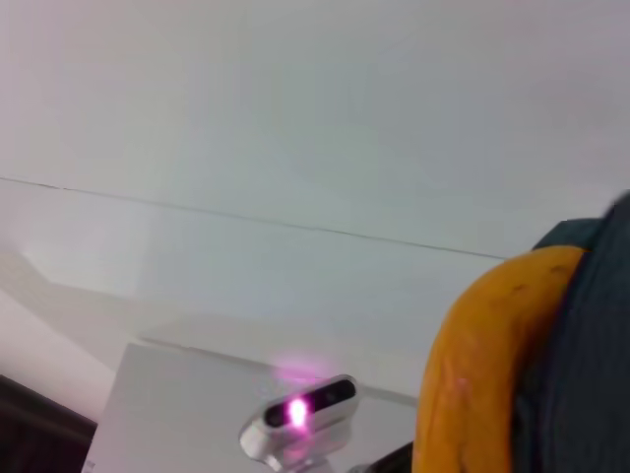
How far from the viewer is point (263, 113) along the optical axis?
0.492 m

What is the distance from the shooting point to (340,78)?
1.436ft

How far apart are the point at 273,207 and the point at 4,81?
0.882ft

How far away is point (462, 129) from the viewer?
454mm

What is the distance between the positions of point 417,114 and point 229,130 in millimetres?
169

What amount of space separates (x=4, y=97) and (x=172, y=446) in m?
0.830

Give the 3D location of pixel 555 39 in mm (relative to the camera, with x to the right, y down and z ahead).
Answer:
(144, -122, 370)

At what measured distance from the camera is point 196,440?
1180mm

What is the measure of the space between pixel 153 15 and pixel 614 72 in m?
0.314

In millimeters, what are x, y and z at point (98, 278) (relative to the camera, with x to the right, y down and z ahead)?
(-338, 61, 912)

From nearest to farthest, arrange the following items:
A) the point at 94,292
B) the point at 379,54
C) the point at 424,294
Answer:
the point at 379,54
the point at 424,294
the point at 94,292

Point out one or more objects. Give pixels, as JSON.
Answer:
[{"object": "banana", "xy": [482, 366]}]

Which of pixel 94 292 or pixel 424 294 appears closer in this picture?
pixel 424 294

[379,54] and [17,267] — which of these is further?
[17,267]

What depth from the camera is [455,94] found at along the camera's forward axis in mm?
425

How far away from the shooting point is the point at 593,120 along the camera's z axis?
1.372 feet

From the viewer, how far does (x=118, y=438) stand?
1.201m

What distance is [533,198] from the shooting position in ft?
1.660
